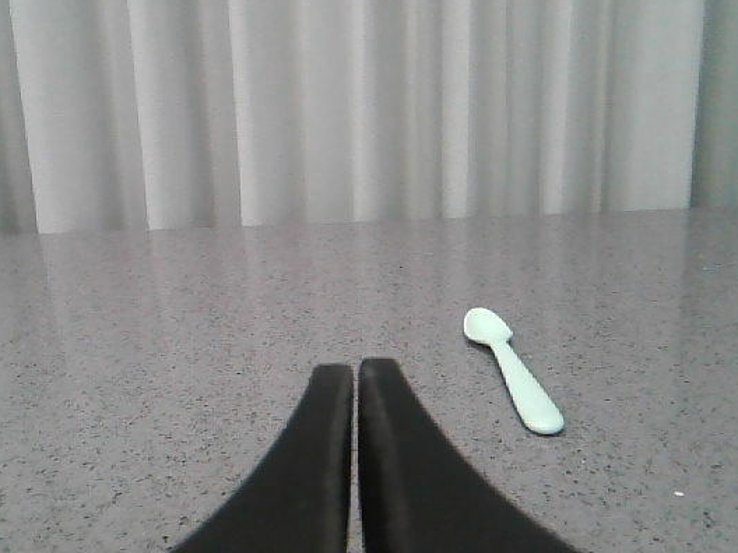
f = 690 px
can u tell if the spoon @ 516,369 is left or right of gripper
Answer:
Right!
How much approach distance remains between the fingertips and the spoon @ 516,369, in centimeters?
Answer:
26.8 cm along the approach axis.
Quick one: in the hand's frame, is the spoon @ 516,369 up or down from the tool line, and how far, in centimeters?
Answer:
Move the gripper 16.7 cm down.
